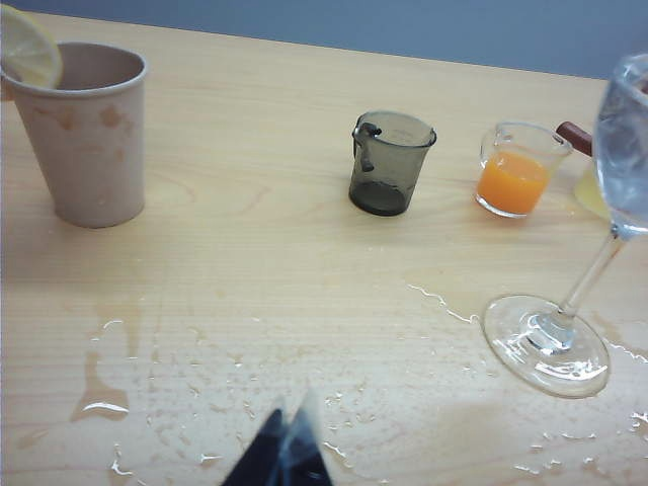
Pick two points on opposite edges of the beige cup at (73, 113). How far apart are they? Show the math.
Physical size ≈ 10.8 cm
Endpoints: (71, 222), (75, 41)
Apparent size = √((75 - 71)² + (222 - 41)²) = 181 px
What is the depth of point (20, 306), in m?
0.24
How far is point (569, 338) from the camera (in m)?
0.28
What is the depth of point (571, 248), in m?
0.36
